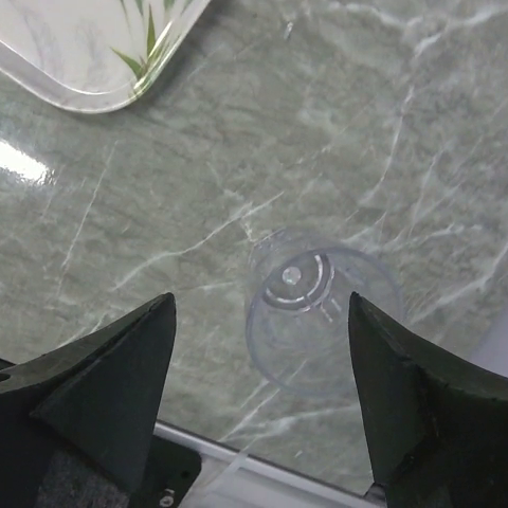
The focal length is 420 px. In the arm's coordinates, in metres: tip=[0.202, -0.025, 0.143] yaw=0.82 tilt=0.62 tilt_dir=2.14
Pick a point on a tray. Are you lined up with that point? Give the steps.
Tray: at (89, 55)
Where the gripper would land if lowered straight down: (234, 223)
Offset right in the picture ≈ -0.079 m
Offset up in the picture ≈ 0.103 m
Picture right, in the arm's axes = (cos(yaw), sin(yaw)) = (cos(0.82), sin(0.82)) = (0.682, 0.731)
Picture up, in the arm's axes = (-sin(yaw), cos(yaw)) = (-0.731, 0.682)
Move = offset right × picture right + offset up × picture up = -0.079 × (0.682, 0.731) + 0.103 × (-0.731, 0.682) = (-0.129, 0.012) m
Target = tip + move = (0.202, -0.025) + (-0.129, 0.012) = (0.073, -0.013) m
Length of the move = √((-0.129)² + 0.012²) = 0.130 m
Lined up (within 0.02 m)? 0.130 ≥ 0.02, so no
